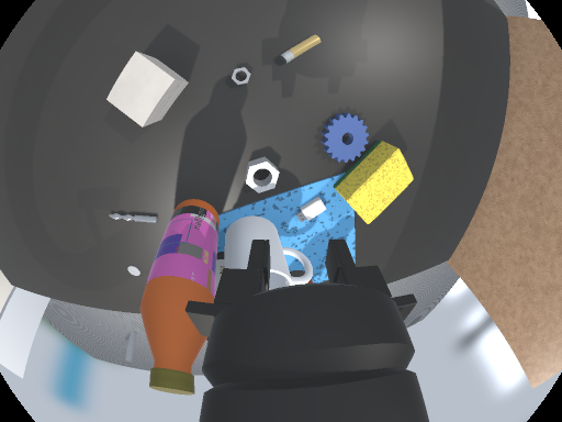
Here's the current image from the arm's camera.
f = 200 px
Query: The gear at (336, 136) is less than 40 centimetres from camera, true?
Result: Yes.
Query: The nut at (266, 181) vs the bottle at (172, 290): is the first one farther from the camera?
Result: Yes.
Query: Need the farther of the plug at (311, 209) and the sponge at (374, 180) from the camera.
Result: plug
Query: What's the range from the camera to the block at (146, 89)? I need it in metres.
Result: 0.113
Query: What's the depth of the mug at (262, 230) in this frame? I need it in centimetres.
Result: 22.8
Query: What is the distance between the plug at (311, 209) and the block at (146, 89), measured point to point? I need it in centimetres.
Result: 21.8
